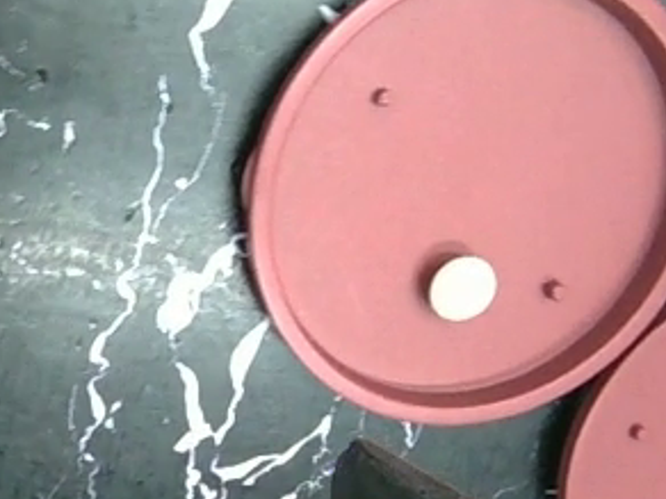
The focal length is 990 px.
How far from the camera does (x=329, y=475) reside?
0.345 meters

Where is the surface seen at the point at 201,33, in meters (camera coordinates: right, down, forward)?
(-0.038, -0.062, 0.288)

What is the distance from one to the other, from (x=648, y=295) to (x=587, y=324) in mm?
20

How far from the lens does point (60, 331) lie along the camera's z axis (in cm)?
29.8

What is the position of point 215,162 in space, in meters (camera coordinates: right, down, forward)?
(-0.035, -0.026, 0.300)

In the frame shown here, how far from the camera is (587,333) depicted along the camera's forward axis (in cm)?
35.5

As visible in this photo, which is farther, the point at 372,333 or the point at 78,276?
the point at 372,333

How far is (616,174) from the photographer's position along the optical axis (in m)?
0.342

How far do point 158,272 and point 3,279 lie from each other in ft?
0.157

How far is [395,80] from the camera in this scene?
309 mm

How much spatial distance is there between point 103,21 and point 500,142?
12.7cm

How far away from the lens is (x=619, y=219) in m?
0.346

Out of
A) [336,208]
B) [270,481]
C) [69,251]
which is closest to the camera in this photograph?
[69,251]

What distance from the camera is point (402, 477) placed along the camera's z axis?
125 millimetres

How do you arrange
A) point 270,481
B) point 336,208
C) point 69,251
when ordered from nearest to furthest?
point 69,251, point 336,208, point 270,481

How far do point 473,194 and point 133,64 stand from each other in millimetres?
114

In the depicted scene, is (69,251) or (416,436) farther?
(416,436)

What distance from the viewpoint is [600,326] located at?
353 millimetres

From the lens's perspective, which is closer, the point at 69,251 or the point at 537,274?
the point at 69,251

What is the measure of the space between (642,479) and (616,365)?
0.053 metres

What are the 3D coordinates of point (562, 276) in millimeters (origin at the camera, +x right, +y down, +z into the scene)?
(71, 10, 346)

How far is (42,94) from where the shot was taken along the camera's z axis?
0.276 metres

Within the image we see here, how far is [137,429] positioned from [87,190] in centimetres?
8.2
